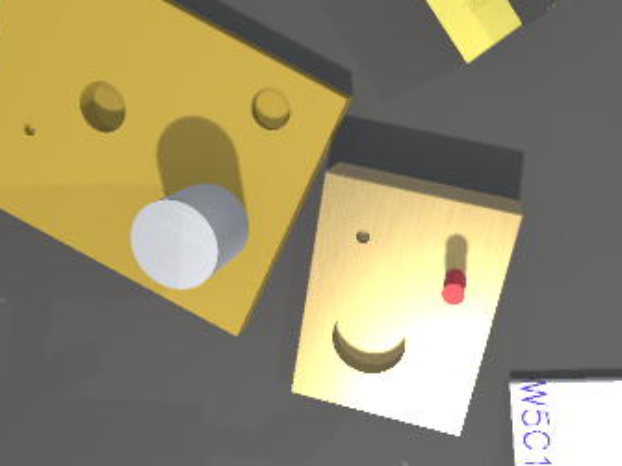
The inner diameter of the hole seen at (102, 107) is 0.022 metres.
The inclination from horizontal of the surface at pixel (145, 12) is 0°.
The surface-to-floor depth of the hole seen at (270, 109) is 0.005 metres.
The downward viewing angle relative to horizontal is 68°.
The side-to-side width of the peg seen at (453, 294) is 0.009 metres.
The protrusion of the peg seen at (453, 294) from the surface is 0.017 metres.
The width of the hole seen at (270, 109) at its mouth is 0.017 metres.
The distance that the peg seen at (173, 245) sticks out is 0.033 metres.
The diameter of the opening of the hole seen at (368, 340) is 0.032 metres.
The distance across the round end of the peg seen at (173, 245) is 0.037 metres.
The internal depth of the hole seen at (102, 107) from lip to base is 0.010 metres.
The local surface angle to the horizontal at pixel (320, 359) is 0°.
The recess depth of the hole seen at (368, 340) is 0.008 metres.
